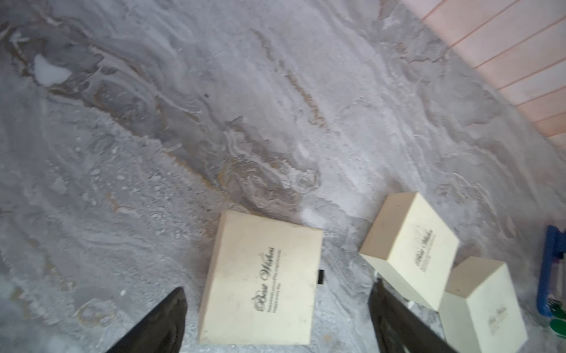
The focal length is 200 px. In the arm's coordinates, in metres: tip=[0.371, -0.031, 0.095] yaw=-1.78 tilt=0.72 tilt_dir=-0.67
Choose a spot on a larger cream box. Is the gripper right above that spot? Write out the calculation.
Larger cream box: pixel (260, 288)
Going straight down, the gripper lands at: (254, 270)
Gap right in the image ≈ 0.004 m
Gap up in the image ≈ -0.011 m
Image right, in the arm's axes = (cos(yaw), sin(yaw)) = (cos(-1.78), sin(-1.78)) = (-0.208, -0.978)
Image up, in the arm's axes = (-sin(yaw), cos(yaw)) = (0.978, -0.208)
Move = gap right * image right + gap up * image up = 0.004 * (-0.208, -0.978) + (-0.011) * (0.978, -0.208) = (-0.012, -0.002) m
New position = tip + move = (0.371, -0.031) + (-0.012, -0.002) = (0.359, -0.033) m
Length of the move = sqrt((-0.012)^2 + (-0.002)^2) = 0.012 m
Lined up (within 0.02 m)? 0.012 < 0.02, so yes
